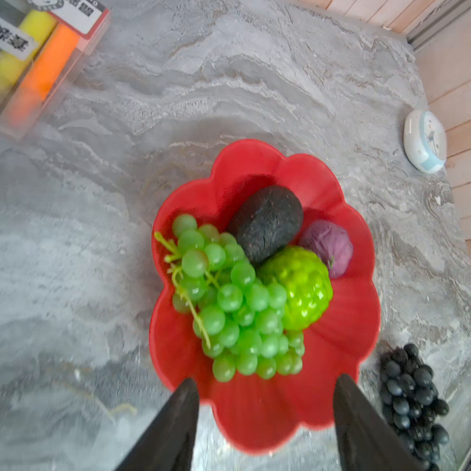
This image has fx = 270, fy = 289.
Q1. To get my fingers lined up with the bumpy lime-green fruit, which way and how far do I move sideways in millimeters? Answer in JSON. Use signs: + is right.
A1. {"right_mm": 26}

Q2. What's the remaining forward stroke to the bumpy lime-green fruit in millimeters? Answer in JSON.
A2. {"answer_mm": 135}

